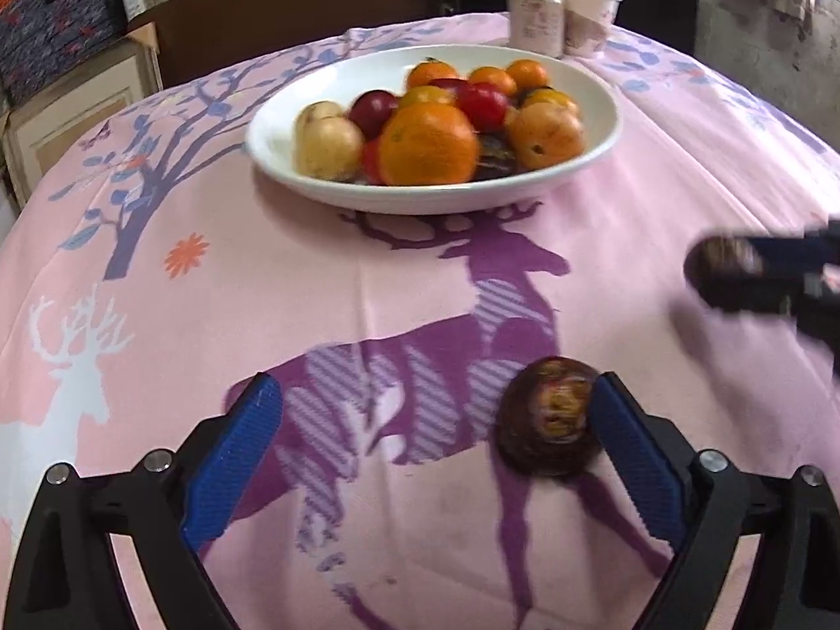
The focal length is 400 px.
### Which way, left or right, would the small orange at 432,69 travel in the picture if someone kicked it straight at the paper cup?
right

### Does a band rising from the image's bottom edge touch the large orange at 428,143 before it touches the paper cup?
yes

### If someone looked at this image through the back of the sheet, on which side of the large orange at 428,143 would they see the paper cup, right or left?
left

